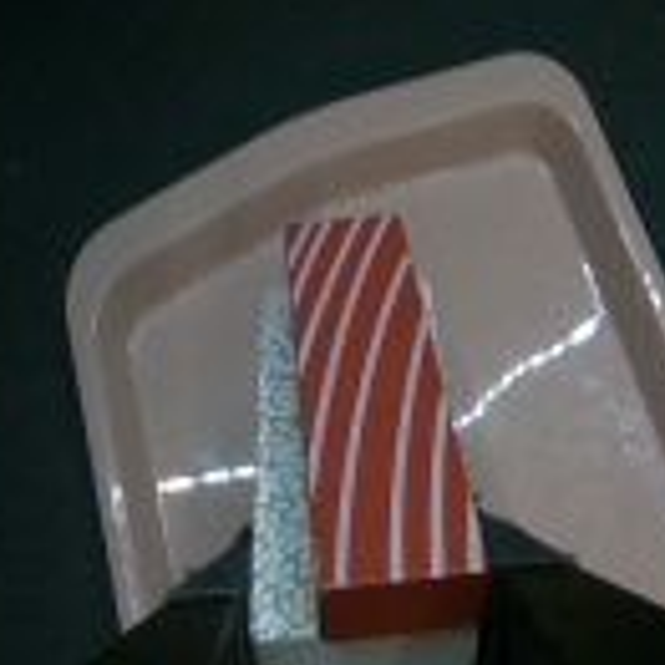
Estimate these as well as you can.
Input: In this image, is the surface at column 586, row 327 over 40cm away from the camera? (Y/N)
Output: N
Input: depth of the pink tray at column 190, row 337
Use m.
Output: 0.226m
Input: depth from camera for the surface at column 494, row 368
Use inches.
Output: 8.5in
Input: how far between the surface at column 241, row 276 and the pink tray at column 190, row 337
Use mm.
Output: 20mm
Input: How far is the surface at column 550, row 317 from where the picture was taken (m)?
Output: 0.221m
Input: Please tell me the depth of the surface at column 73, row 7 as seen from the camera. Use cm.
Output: 26.8cm
